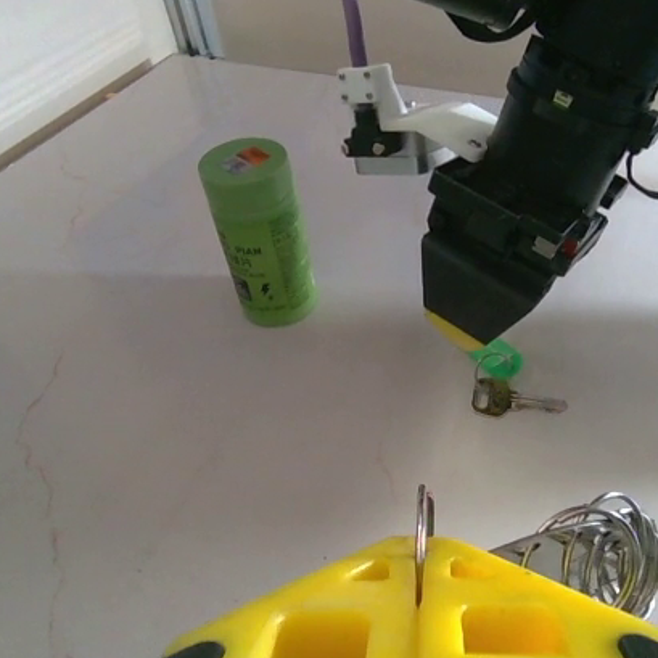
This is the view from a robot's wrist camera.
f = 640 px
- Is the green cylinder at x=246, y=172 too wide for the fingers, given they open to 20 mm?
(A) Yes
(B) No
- A
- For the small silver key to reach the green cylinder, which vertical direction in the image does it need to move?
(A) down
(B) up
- B
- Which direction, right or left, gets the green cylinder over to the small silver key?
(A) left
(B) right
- B
